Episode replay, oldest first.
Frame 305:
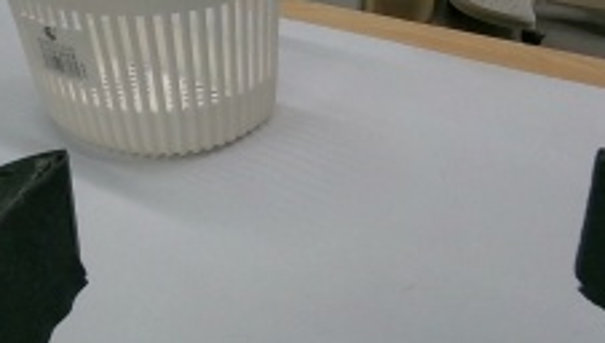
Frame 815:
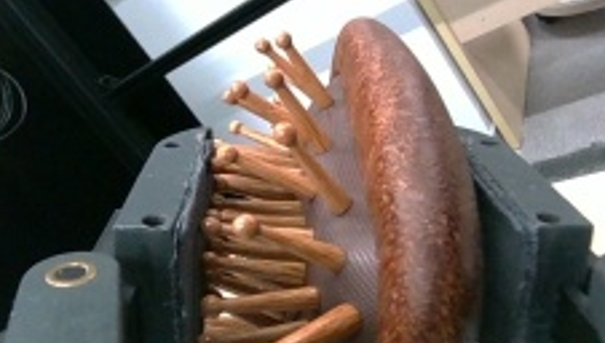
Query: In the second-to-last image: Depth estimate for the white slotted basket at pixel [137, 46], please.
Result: About 261 millimeters
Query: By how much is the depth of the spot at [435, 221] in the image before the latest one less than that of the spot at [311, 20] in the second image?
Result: 1142 millimeters
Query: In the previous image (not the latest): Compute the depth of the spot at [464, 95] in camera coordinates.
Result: About 365 millimeters
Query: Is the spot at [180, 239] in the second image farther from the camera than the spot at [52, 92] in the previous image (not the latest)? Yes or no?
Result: No
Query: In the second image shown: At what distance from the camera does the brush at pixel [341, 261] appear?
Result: About 86 millimeters
